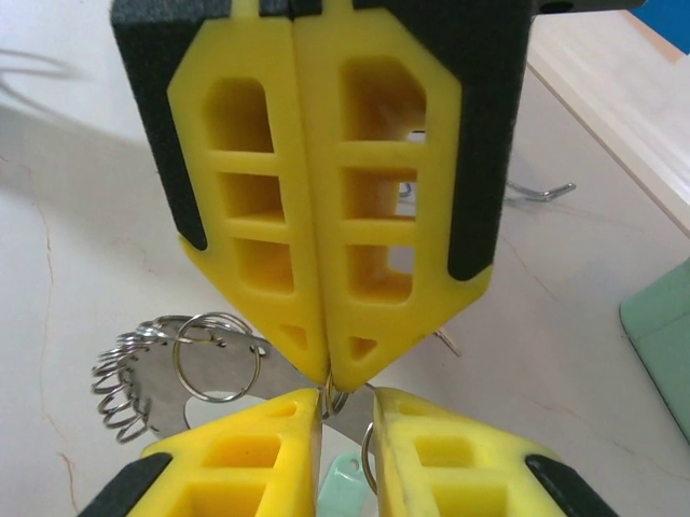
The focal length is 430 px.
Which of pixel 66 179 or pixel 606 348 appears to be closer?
pixel 66 179

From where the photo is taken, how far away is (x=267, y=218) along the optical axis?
6.5cm

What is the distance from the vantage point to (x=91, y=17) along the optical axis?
0.394 meters

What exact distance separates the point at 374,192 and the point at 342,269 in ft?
0.040

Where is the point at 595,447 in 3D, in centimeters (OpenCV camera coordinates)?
(17.0, 12.7, 28.2)

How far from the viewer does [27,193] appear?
262 mm

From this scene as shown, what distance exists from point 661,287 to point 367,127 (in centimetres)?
38.7

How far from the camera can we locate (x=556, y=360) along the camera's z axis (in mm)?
319

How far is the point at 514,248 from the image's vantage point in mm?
387

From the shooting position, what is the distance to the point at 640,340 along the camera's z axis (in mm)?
346

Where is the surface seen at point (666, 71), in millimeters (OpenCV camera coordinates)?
(426, -246, 553)

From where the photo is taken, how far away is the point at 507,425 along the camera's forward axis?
0.271m

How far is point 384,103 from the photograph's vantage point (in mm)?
58

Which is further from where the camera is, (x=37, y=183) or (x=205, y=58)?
(x=37, y=183)

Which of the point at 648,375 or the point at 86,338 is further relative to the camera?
the point at 648,375

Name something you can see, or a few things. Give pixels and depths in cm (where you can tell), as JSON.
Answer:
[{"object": "small ring", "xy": [369, 458]}, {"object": "pale green tag", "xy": [343, 474], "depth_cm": 22.1}]

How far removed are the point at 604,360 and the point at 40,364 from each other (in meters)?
0.381

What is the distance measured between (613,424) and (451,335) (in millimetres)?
132
